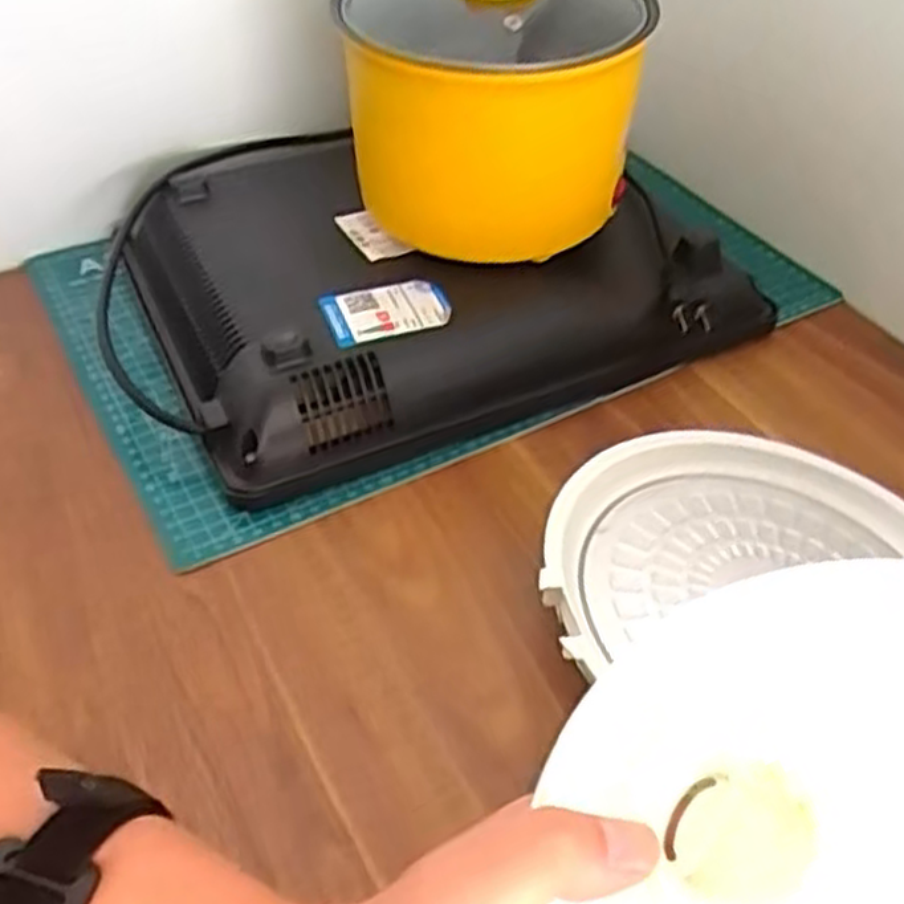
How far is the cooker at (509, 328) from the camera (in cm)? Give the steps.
Opposite edges: (188, 415), (716, 241)
Real size ≈ 34.7 cm
Apparent size = sqrt((716 - 188)^2 + (415 - 241)^2) = 556 px
Focal length ≈ 990 px
Depth = focal length * real size / apparent size = 990 * 34.7 / 556 = 61.8 cm
